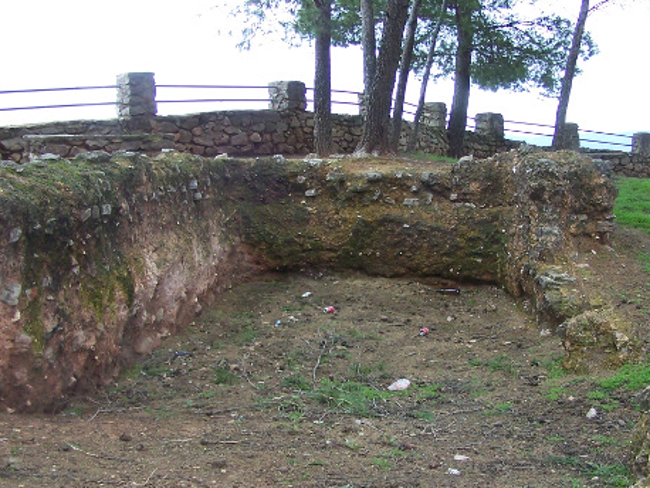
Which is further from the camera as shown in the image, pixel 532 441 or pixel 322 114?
pixel 322 114

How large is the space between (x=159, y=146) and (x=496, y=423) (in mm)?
10278

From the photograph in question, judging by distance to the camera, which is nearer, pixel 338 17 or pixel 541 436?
pixel 541 436

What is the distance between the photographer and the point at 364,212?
29.3ft

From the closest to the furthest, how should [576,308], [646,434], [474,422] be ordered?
1. [646,434]
2. [474,422]
3. [576,308]

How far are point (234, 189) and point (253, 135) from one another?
274 inches

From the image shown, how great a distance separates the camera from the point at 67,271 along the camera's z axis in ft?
18.3

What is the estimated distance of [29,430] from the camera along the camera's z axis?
460 centimetres

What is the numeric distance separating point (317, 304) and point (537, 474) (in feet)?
12.8

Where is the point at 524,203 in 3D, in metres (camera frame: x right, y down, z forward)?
(2.09, -0.42, 8.29)

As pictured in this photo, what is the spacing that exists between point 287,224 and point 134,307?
2815 mm

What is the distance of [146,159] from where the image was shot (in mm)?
7336

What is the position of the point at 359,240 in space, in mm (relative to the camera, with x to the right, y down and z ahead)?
(389, -35, 8835)

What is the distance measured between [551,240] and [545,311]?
101 cm

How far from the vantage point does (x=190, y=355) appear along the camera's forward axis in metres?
6.71

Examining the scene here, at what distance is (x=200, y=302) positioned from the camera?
773cm

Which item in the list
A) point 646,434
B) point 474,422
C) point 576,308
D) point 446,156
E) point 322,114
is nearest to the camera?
point 646,434

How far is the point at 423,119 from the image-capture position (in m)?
19.6

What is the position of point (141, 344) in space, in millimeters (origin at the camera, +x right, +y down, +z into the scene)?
(-1521, 832, 6555)

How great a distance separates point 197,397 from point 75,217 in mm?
1580

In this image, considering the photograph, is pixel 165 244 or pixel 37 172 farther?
pixel 165 244

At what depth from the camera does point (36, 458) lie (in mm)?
4224

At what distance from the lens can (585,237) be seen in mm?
8508
